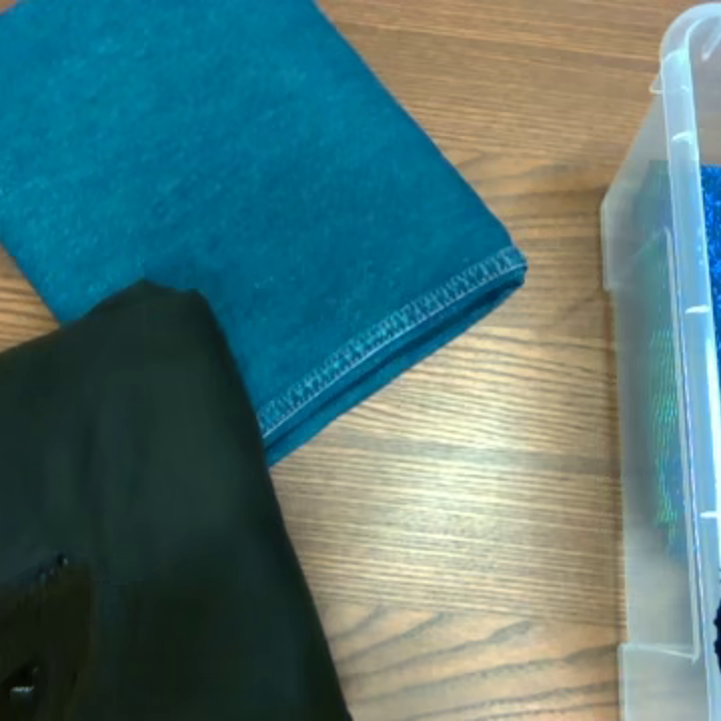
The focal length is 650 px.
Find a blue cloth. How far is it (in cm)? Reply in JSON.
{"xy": [175, 143], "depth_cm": 35.2}
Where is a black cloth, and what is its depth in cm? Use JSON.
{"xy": [117, 479], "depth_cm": 28.8}
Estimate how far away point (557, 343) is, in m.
0.393
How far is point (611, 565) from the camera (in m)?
0.360
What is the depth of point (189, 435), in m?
0.289
